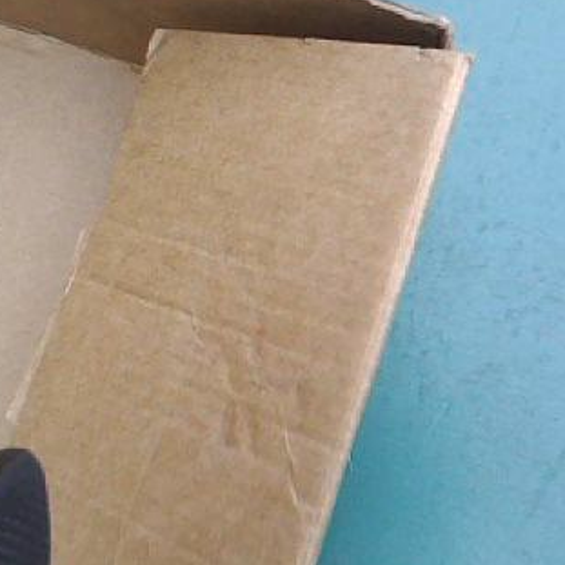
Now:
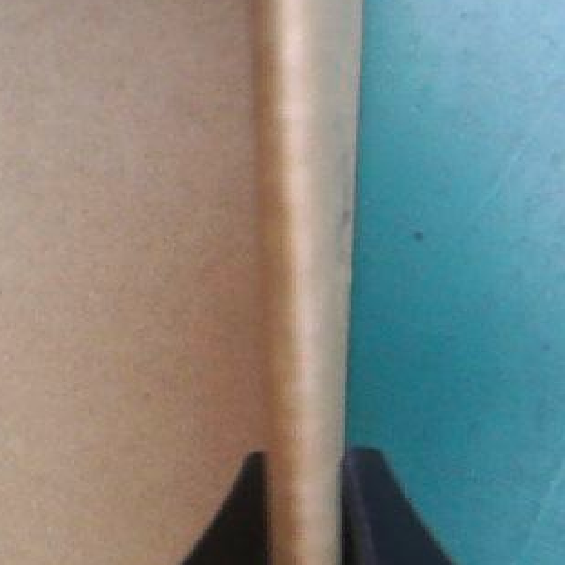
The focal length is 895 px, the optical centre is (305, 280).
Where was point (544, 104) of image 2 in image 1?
[428, 223]
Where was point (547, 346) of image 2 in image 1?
[428, 351]
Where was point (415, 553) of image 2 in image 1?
on the gripper
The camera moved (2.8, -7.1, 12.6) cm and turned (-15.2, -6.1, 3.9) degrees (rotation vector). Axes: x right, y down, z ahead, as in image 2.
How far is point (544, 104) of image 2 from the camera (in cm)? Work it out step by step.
Same point in image 1: (428, 223)
Lens distortion: small
Without the rotation = (428, 223) rotated by (15.2, 6.1, -3.9) degrees = (524, -42)
Shift in y = -42 - 104 = -146 px
Pixels from centre = -42 - 280 = -322 px
Depth = (focal length × move down - pixels from centre × move ahead) / shift = (895 × (-7.1) - (-322) × 12.6) / (-146) = (-6354.5 - (-4057.2)) / (-146) = -2297.3 / (-146) = 15.7 cm
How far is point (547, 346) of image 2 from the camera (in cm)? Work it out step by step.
Same point in image 1: (428, 351)
Lens distortion: small
Without the rotation = (428, 351) rotated by (15.2, 6.1, -3.9) degrees = (527, 98)
Shift in y = 98 - 346 = -248 px
Pixels from centre = 98 - 280 = -182 px
Depth = (focal length × move down - pixels from centre × move ahead) / shift = (895 × (-7.1) - (-182) × 12.6) / (-248) = (-6354.5 - (-2293.2)) / (-248) = -4061.3 / (-248) = 16.4 cm
